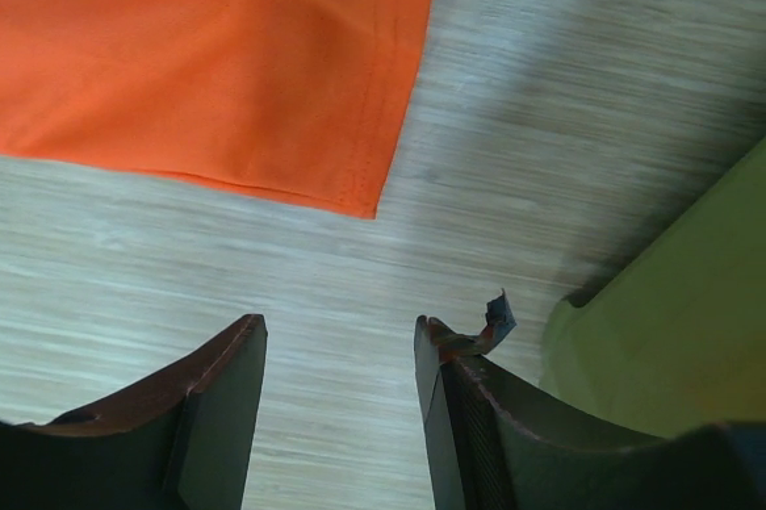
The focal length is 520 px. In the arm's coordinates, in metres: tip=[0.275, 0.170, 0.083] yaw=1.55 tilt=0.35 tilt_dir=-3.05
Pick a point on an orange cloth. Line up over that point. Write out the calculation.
Orange cloth: at (250, 72)
Going straight down, the gripper lands at: (348, 221)
Error right in the picture ≈ -0.033 m
Error up in the picture ≈ 0.059 m
Picture right, in the arm's axes = (cos(yaw), sin(yaw)) = (cos(1.55), sin(1.55)) = (0.021, 1.000)
Picture up, in the arm's axes = (-sin(yaw), cos(yaw)) = (-1.000, 0.021)
Move = error right · picture right + error up · picture up = -0.033 · (0.021, 1.000) + 0.059 · (-1.000, 0.021) = (-0.060, -0.032) m
New position = tip + move = (0.275, 0.170) + (-0.060, -0.032) = (0.215, 0.138) m
Length of the move = √((-0.060)² + (-0.032)²) = 0.068 m
Lined up already (within 0.02 m)? 0.068 ≥ 0.02, so no
